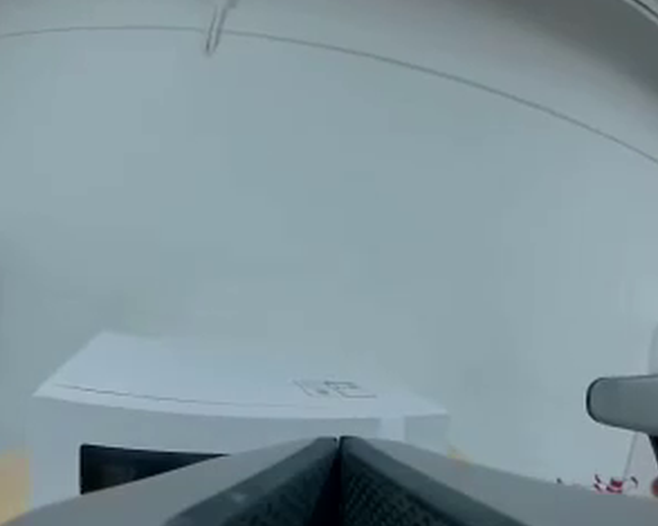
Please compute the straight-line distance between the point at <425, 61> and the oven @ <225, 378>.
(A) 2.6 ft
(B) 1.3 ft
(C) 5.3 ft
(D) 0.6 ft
C
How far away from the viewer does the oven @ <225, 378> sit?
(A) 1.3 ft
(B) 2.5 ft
A
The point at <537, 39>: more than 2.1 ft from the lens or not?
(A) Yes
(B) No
A
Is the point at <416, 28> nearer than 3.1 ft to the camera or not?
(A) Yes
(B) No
B
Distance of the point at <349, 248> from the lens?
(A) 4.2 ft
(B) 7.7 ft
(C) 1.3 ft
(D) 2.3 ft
A
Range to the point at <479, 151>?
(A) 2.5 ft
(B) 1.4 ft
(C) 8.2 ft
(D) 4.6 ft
D
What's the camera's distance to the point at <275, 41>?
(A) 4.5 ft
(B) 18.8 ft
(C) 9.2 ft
A
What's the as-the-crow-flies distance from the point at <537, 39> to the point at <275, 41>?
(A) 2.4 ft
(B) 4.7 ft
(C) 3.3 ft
B
